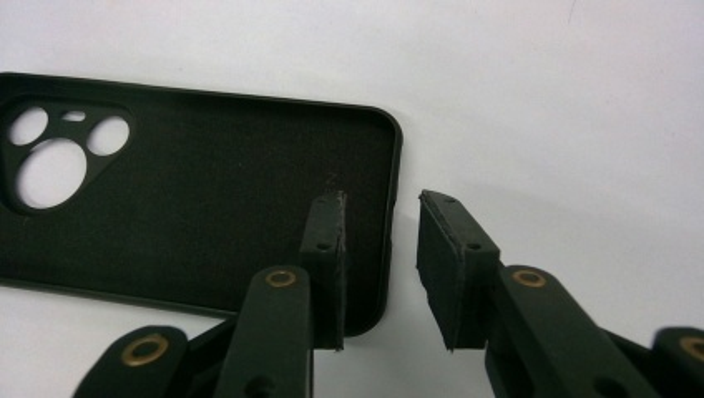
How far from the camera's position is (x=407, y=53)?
0.484ft

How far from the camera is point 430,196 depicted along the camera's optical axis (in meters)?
0.095

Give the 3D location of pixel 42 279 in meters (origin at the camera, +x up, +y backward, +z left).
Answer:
(-0.029, -0.127, 0.109)

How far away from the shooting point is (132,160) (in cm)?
13.9

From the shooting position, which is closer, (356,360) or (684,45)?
(356,360)

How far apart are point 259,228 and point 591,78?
0.454 ft

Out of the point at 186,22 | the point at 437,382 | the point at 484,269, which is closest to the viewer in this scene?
the point at 484,269

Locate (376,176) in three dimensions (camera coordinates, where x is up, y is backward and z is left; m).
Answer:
(0.008, -0.132, -0.009)

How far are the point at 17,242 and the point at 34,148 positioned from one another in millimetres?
39

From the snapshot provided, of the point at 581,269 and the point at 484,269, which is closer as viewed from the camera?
the point at 484,269

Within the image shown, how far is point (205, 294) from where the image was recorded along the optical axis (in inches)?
4.82

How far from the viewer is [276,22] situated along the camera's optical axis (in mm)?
156

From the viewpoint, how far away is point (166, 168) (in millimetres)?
137

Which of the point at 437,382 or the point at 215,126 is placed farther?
the point at 215,126

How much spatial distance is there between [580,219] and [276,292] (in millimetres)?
109

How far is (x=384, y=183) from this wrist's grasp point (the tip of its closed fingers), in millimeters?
22

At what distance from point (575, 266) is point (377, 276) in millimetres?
66

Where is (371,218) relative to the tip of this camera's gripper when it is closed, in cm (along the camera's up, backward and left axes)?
(0.0, -1.5, 0.2)

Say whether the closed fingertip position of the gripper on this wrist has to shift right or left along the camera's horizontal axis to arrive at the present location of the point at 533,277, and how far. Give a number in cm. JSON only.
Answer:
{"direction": "right", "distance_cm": 2.7}

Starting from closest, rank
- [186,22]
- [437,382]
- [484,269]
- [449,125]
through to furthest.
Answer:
[484,269], [437,382], [449,125], [186,22]

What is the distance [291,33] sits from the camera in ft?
0.505

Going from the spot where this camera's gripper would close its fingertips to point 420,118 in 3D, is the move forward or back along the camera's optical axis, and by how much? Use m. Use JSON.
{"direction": "forward", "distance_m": 0.026}

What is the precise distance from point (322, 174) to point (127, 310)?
8.2 cm

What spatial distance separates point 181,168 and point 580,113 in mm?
152

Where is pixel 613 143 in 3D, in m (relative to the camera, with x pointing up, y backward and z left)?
(0.020, -0.131, -0.096)

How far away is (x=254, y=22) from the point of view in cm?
15.7

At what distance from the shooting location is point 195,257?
126mm
